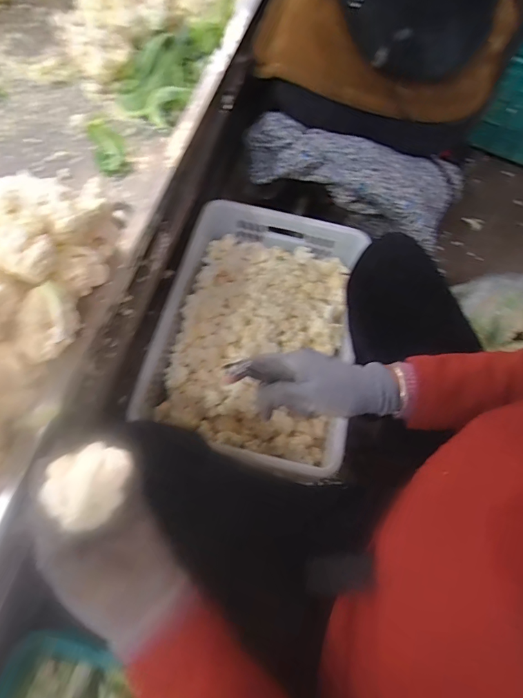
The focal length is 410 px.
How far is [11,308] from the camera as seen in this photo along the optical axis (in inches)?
17.75

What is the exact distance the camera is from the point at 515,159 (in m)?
1.385

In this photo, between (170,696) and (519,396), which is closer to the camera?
(170,696)

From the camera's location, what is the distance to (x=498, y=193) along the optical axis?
1.267m

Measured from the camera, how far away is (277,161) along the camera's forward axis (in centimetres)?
83.3

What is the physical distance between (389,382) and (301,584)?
0.692 feet

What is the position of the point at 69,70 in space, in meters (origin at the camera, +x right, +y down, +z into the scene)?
(-0.406, -0.587, 0.859)

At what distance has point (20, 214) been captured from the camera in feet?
1.576

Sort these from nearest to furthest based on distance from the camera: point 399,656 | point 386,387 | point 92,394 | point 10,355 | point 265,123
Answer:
point 399,656 → point 386,387 → point 10,355 → point 92,394 → point 265,123

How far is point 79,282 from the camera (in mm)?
510

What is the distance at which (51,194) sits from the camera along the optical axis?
1.701 ft

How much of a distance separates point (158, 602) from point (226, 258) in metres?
0.683

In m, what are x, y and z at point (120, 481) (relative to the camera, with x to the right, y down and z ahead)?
(-0.111, 0.104, 0.321)

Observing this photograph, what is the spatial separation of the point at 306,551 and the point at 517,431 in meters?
0.247

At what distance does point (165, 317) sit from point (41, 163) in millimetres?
352

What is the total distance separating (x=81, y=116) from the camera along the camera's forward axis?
2.655ft

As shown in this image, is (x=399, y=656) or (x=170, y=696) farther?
(x=170, y=696)

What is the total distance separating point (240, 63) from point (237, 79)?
33mm

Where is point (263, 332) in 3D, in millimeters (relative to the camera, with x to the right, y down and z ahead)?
(3, -31, 767)

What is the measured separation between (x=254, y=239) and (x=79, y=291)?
19.28 inches

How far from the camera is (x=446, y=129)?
2.521 feet

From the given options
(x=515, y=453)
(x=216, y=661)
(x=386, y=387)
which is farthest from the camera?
(x=386, y=387)

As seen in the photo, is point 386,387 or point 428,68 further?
point 428,68
